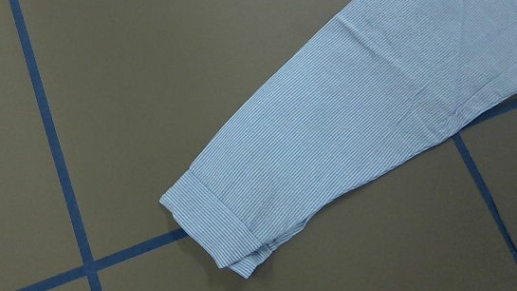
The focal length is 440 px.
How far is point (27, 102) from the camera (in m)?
0.47
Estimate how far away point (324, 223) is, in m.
0.44
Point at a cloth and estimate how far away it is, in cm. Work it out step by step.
Pixel: (416, 57)
Edges: (322, 29), (419, 151)
Size in pixels = sqrt((419 - 322)^2 + (151 - 29)^2) = 156 px
Physical size: about 16.9 cm
Distance = focal length * physical size / size in pixels = 440 * 16.9 / 156 = 47.7 cm
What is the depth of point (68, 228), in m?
0.44
